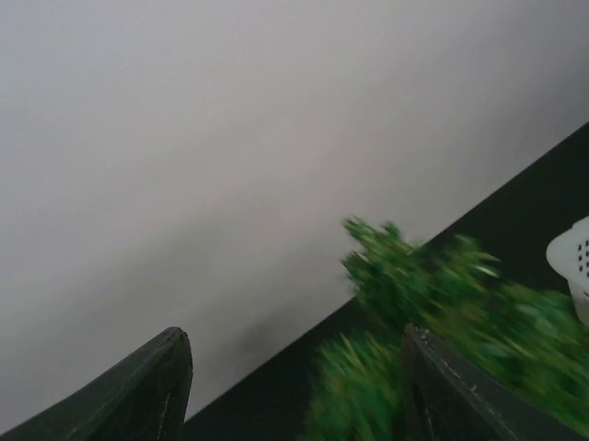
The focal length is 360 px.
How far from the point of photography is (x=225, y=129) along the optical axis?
326mm

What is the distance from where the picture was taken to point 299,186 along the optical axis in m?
0.396

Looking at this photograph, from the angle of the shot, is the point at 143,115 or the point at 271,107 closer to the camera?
the point at 143,115

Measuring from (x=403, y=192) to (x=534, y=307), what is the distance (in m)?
0.318

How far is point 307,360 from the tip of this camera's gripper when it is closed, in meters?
0.401

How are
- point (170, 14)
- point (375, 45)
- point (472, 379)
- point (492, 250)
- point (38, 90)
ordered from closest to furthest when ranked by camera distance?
point (472, 379) → point (38, 90) → point (170, 14) → point (375, 45) → point (492, 250)

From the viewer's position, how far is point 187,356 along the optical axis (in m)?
0.094

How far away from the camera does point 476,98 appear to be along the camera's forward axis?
49.6 cm

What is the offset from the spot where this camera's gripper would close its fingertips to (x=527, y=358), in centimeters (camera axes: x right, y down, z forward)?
(10.9, 3.1, 7.2)

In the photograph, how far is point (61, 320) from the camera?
318mm

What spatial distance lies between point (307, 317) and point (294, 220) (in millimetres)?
157

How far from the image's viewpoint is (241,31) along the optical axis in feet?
0.976

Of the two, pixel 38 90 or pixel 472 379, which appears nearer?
pixel 472 379

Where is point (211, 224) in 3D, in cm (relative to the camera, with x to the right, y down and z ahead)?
(-8.4, 0.2, 35.8)

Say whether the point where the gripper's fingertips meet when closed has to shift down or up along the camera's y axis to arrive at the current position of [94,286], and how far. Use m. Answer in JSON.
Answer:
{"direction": "down", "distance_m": 0.024}

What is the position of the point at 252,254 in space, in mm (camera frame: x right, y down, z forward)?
(-47, 34, 400)

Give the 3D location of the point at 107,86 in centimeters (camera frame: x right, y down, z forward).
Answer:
(-13.9, -10.1, 26.4)

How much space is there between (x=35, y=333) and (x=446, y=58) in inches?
20.53

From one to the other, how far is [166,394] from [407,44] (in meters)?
0.421

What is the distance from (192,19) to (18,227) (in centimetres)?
20.7

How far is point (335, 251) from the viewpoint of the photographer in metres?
0.470

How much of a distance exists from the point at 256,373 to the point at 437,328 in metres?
0.346

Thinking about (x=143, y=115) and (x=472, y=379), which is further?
(x=143, y=115)

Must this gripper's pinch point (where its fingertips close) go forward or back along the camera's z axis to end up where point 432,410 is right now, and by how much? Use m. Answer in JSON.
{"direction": "back", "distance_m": 0.019}

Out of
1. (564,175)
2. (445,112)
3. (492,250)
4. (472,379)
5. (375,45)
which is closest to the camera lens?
(472,379)

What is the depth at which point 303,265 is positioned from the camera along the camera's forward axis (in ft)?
1.479

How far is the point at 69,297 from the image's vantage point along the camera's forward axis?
12.35 inches
